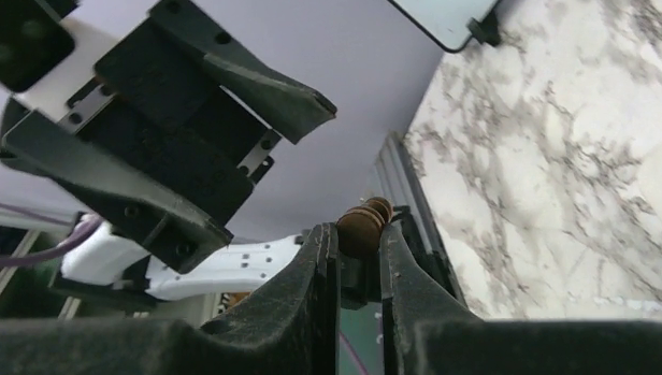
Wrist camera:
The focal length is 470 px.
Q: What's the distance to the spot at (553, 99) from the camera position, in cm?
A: Approximately 39.5 cm.
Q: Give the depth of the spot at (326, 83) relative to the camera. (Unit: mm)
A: Approximately 721 mm.
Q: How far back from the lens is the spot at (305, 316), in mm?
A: Approximately 79 mm.
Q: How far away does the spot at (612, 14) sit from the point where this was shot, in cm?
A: Approximately 34.5 cm.
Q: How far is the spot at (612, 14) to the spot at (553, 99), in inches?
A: Approximately 3.2 in.
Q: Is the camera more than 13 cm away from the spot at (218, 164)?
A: Yes.
